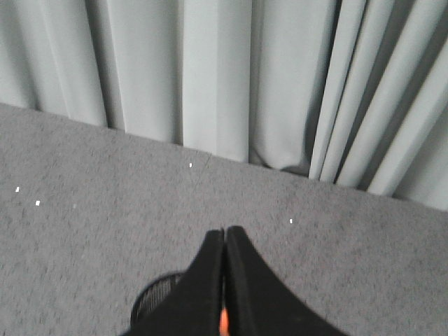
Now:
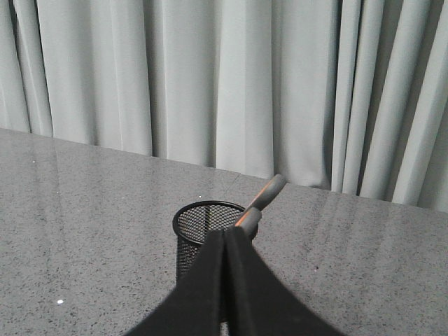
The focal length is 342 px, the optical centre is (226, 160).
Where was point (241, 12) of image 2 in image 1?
out of view
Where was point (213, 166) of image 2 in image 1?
[180, 143]
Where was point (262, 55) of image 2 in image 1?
[240, 25]
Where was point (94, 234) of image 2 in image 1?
[43, 275]
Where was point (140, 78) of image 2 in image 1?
[81, 36]
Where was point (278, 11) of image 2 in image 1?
out of view
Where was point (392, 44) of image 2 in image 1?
[403, 21]
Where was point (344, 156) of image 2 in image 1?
[327, 144]
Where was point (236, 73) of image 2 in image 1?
[207, 44]
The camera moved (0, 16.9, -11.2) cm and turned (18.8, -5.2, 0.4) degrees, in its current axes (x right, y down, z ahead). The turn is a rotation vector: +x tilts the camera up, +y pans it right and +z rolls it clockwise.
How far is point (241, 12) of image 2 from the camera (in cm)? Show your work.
Same point in image 1: out of view, so can't triangulate
Depth ~ 61.6 cm
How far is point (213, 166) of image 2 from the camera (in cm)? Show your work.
Same point in image 1: (180, 143)
Lens distortion: small
With the camera's turn undone = (180, 143) rotated by (-18.8, 5.2, -0.4) degrees = (211, 258)
Parallax in y = 258 - 166 = 92 px
Pixels from centre = 258 - 160 = 98 px
Depth = (focal length * move down - pixels from centre * move ahead) / parallax = (342 * 16.9 - 98 * (-11.2)) / 92 = (5779.8 - (-1097.6)) / 92 = 6877.4 / 92 = 74.8 cm
